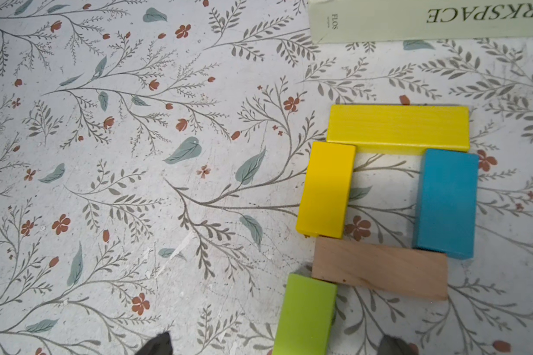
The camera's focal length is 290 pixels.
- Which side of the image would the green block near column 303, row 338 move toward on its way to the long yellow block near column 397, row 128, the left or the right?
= right
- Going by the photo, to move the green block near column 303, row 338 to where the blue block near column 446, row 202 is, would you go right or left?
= right
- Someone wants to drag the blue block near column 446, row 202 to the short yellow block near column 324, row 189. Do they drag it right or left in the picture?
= left
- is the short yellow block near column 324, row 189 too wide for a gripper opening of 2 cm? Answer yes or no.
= Yes.
